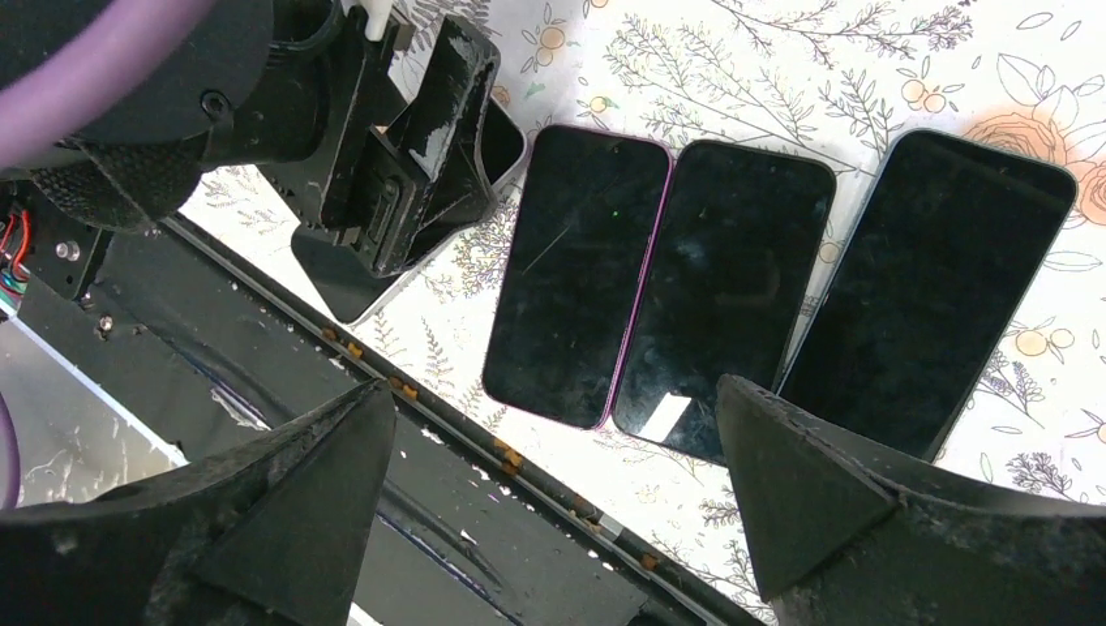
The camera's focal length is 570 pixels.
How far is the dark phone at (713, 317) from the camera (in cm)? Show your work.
Real size ≈ 14.5 cm
Endpoints: (675, 448), (763, 151)
Size in pixels = √((763 - 675)² + (448 - 151)²) = 310 px
Distance = focal length × real size / size in pixels = 570 × 14.5 / 310 = 26.7 cm
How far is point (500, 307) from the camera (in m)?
0.296
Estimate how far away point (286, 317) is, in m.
0.345
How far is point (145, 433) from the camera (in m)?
0.378
